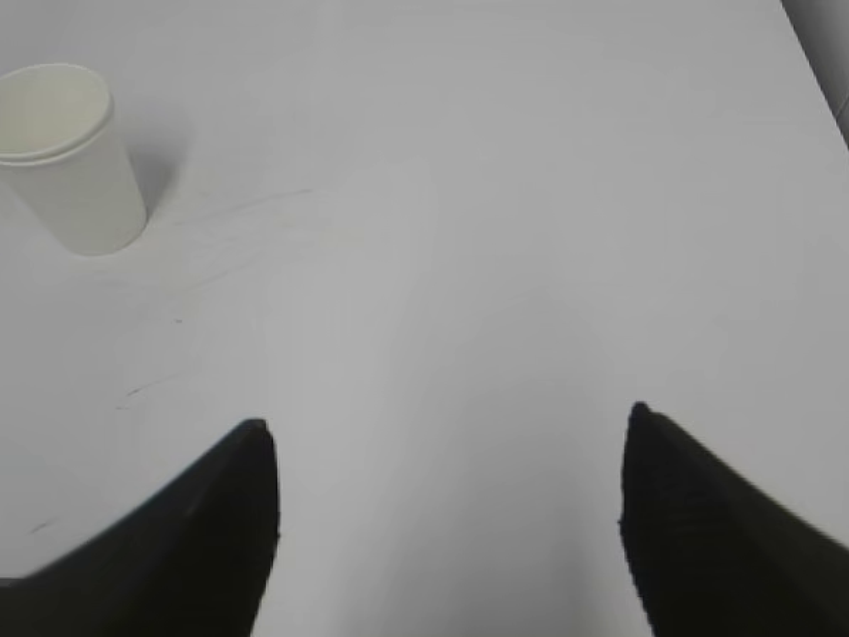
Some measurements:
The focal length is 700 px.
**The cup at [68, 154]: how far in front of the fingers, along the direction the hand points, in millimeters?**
256 mm

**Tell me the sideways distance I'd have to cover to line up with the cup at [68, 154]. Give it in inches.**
7.3 in to the left

